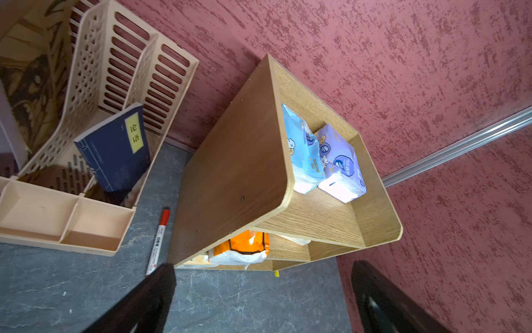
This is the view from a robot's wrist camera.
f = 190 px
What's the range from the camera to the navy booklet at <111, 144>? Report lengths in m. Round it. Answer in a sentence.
The z-distance from the camera to the navy booklet at <111, 144> is 0.35 meters.
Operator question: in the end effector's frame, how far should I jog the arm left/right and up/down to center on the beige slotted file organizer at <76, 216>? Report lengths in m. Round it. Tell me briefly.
Move the gripper 0.34 meters left and 0.15 meters down.
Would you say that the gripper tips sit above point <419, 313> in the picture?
Yes.
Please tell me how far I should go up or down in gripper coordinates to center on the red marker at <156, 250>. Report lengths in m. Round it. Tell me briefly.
Move 0.26 meters down.
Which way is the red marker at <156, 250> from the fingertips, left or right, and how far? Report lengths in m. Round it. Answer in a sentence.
I need to move sideways to line up with the red marker at <156, 250>, and the move is 0.24 meters left.
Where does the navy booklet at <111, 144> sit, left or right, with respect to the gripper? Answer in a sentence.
To center on the navy booklet at <111, 144>, the arm must translate left.
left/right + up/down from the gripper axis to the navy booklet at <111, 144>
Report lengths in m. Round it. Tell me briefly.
The gripper should go 0.29 meters left and 0.04 meters down.
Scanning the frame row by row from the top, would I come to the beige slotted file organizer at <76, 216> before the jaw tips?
Yes.
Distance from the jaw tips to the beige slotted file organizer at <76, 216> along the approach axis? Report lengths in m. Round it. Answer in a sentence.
Along the tool axis, the beige slotted file organizer at <76, 216> sits beyond the tool tip by 0.20 meters.
